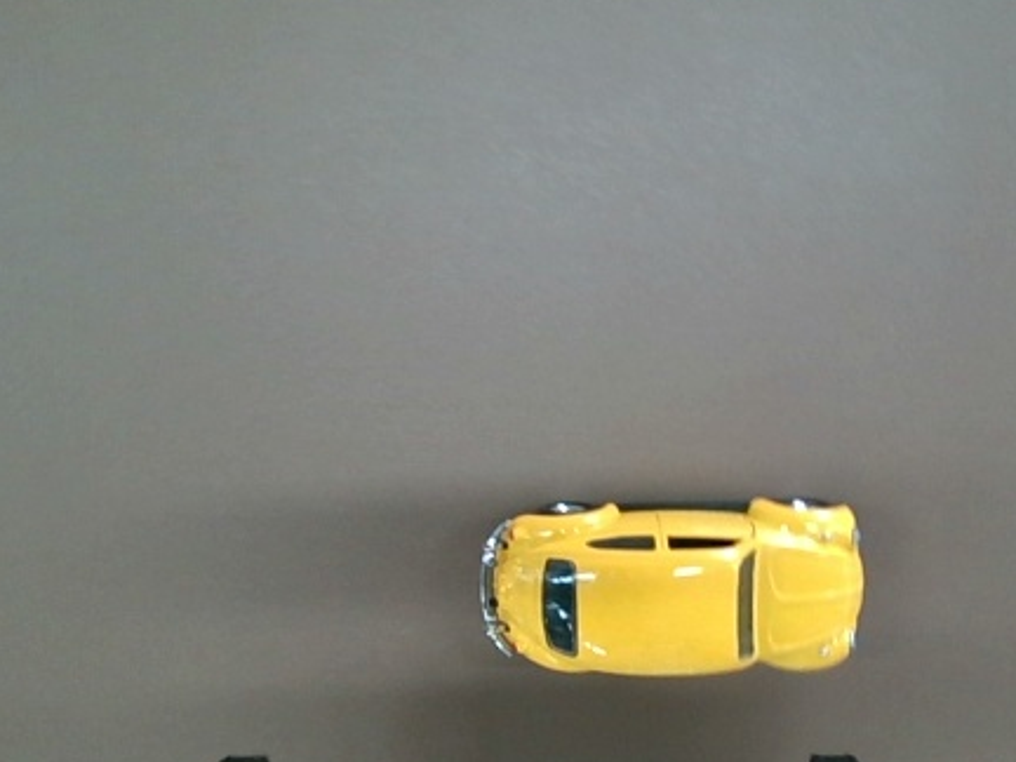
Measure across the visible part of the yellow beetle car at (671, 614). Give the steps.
Physical size ≈ 4.5 cm
Opposite edges: (670, 507), (672, 674)
Size in the image = sqrt((672 - 670)^2 + (674 - 507)^2) = 167 px
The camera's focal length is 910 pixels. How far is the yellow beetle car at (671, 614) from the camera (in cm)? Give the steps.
Depth = focal length * physical size / size in the image = 910 * 4.5 / 167 = 24.5 cm
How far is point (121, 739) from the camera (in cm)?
27.6
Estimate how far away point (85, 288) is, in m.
0.261
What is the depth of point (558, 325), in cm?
26.4
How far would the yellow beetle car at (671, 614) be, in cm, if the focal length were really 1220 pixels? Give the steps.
Depth = focal length * physical size / size in the image = 1220 * 4.5 / 167 = 32.9 cm
